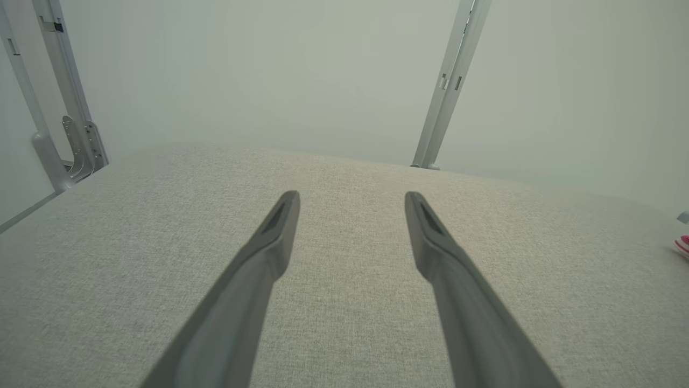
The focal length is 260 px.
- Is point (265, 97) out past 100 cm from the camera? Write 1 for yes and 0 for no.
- 0
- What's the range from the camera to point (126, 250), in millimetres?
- About 220 mm
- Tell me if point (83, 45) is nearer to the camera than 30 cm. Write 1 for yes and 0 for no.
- 0
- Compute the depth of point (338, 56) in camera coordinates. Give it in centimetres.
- About 62.5 cm
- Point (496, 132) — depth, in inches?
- About 28.4 in
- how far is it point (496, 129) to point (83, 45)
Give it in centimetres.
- About 106.9 cm
